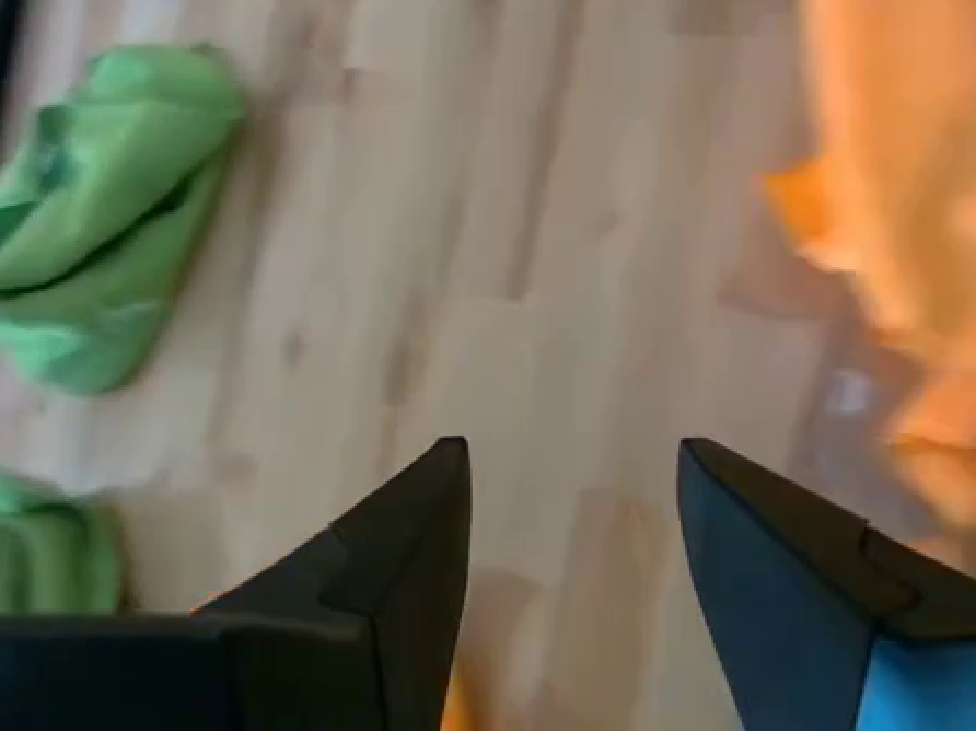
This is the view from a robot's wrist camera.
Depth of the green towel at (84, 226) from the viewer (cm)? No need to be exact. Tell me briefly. 37 cm or so.
